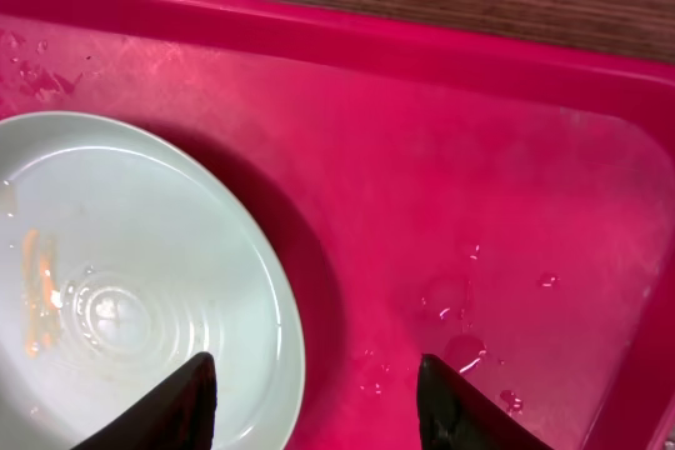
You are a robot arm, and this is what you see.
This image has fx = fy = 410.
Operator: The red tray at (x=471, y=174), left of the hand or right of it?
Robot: Right.
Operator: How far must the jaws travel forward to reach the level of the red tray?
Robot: 71 millimetres.
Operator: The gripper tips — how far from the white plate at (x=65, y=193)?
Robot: 145 millimetres.
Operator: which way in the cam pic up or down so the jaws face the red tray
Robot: Up.
